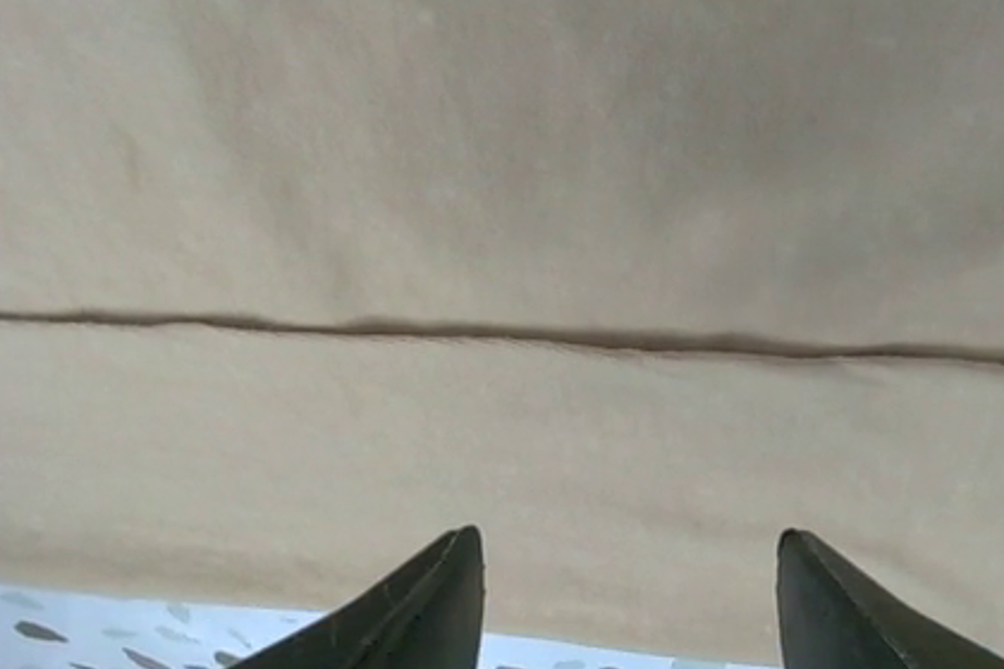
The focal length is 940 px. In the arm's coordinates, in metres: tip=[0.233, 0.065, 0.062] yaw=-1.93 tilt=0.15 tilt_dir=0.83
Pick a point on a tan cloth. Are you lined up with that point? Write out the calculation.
Tan cloth: at (634, 209)
Spot straight below the gripper: (668, 311)
Gap right in the image: about -0.007 m
Gap up in the image: about 0.024 m
Image right, in the arm's axes = (cos(yaw), sin(yaw)) = (cos(-1.93), sin(-1.93)) = (-0.352, -0.936)
Image up, in the arm's axes = (-sin(yaw), cos(yaw)) = (0.936, -0.352)
Move = gap right * image right + gap up * image up = -0.007 * (-0.352, -0.936) + 0.024 * (0.936, -0.352) = (0.025, -0.002) m
Goal = tip + move = (0.233, 0.065) + (0.025, -0.002) = (0.258, 0.063) m
Distance to move = sqrt(0.025^2 + (-0.002)^2) = 0.025 m
Lined up (within 0.02 m)? 0.025 >= 0.02, so no
